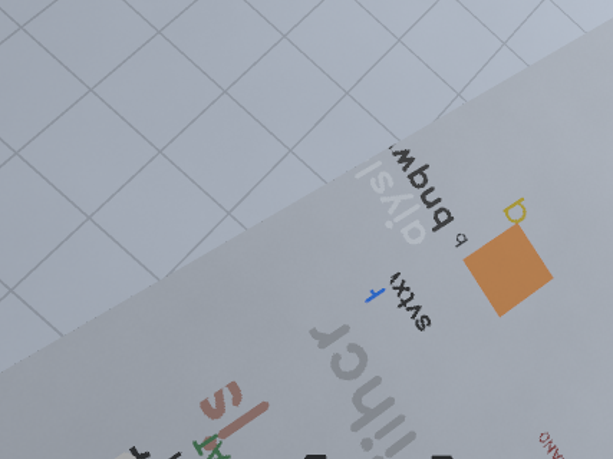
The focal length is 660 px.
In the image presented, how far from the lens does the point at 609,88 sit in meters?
0.202

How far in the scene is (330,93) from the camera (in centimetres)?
19.0

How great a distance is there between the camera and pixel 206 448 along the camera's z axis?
0.169m

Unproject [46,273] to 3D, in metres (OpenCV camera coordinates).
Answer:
(-0.063, 0.010, 0.172)

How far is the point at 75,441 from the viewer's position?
16.6 cm

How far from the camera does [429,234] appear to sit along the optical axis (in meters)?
0.186

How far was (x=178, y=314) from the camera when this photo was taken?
0.174 meters

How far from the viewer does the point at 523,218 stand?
0.191 metres

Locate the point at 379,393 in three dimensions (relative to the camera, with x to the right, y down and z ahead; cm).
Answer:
(2.0, 4.4, 17.7)

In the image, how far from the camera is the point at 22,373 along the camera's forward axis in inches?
6.59

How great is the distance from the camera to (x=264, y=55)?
7.46 inches
